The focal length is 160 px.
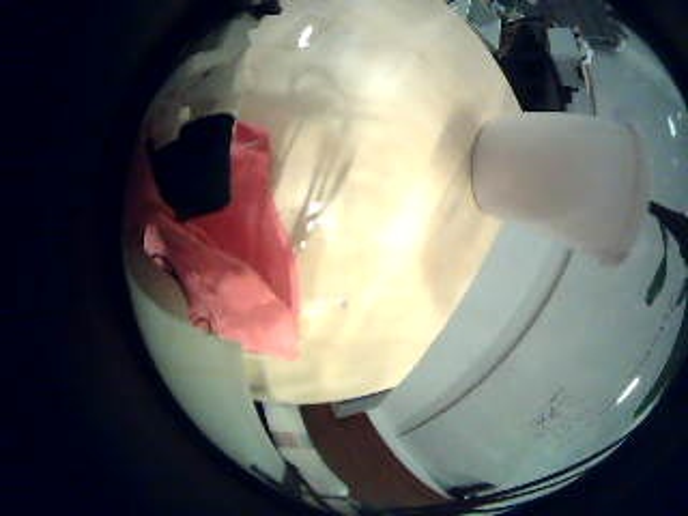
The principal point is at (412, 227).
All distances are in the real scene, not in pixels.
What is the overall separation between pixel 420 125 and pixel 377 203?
0.09 m

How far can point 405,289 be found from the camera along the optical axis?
0.710ft

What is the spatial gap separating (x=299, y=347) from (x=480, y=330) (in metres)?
0.77

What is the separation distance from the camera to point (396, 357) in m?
0.28

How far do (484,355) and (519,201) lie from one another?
0.80 meters

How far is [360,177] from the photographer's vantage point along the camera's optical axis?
0.13 metres

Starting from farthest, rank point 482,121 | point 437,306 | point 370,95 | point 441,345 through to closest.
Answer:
point 441,345
point 437,306
point 482,121
point 370,95

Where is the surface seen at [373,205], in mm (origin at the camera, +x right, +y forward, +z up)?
(-38, 149, 21)

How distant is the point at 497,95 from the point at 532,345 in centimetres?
84.1

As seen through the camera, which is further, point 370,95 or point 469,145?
point 469,145

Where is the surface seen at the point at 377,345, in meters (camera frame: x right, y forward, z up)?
(-0.060, 0.230, -0.199)

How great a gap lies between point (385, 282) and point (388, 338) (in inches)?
5.14

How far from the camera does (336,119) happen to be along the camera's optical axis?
10.5 centimetres

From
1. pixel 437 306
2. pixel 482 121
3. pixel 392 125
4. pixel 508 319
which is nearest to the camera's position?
pixel 392 125

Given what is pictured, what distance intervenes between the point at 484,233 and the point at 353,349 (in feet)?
0.98

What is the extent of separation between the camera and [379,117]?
12.2cm

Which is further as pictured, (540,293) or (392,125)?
(540,293)

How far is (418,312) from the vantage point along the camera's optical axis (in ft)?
0.84

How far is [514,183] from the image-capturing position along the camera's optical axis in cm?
15.9

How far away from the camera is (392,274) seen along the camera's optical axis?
0.634 feet

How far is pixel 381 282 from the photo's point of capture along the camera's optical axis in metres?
0.19

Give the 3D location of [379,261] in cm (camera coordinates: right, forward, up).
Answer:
(-3.7, 17.5, -3.8)
